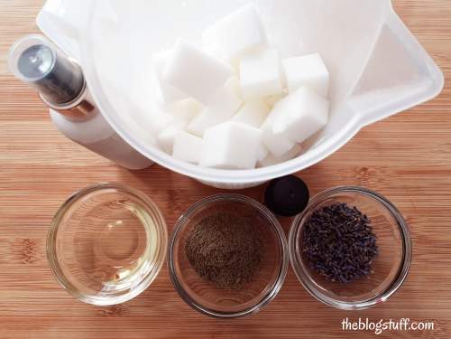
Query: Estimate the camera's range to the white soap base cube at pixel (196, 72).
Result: 31.0 cm or so.
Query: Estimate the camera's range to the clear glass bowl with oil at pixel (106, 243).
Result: 35.1 cm or so.
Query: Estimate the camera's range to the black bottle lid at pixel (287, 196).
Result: 32.5 cm or so.
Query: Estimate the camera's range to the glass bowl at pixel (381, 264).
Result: 34.0 cm or so.
